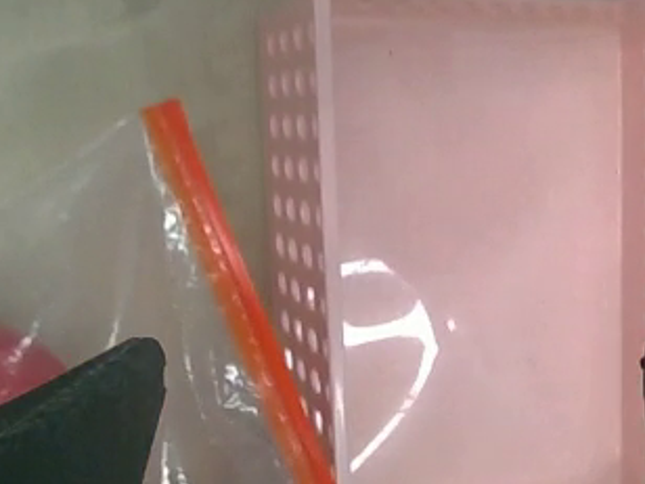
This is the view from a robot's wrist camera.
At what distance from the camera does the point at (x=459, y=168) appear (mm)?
around 369 millimetres
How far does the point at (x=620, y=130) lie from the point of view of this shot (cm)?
around 40.6 centimetres
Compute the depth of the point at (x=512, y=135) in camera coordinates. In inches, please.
around 14.9 inches
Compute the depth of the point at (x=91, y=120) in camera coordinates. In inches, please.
around 12.0 inches
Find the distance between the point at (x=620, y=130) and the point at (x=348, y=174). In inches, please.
around 6.2 inches
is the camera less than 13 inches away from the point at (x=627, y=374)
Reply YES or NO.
NO
